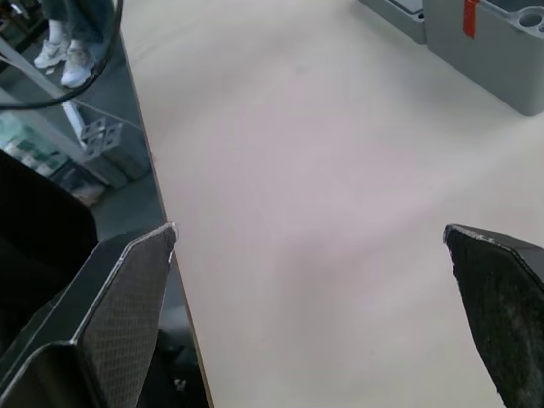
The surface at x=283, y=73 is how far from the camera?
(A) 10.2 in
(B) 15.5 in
A
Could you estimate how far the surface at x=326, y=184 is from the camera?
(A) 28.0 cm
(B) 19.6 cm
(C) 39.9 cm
B
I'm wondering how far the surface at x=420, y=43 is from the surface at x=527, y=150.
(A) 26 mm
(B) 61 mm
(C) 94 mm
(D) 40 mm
C
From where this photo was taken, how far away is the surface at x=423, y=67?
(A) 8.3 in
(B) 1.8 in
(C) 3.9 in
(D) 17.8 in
A
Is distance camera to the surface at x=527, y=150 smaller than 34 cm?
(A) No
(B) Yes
B
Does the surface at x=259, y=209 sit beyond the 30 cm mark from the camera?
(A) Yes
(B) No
B
